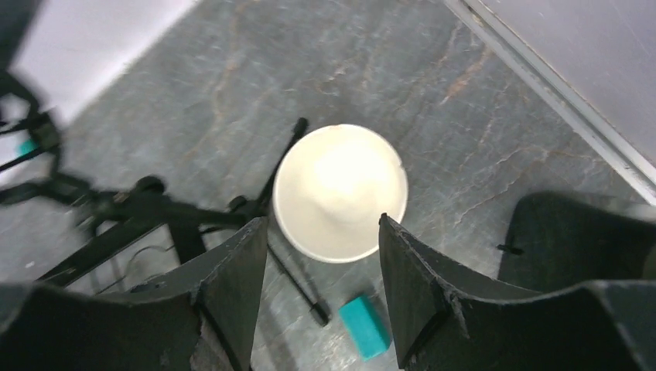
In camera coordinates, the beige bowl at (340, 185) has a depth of 33.7 cm.
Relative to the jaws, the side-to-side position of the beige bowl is 1.6 cm right.
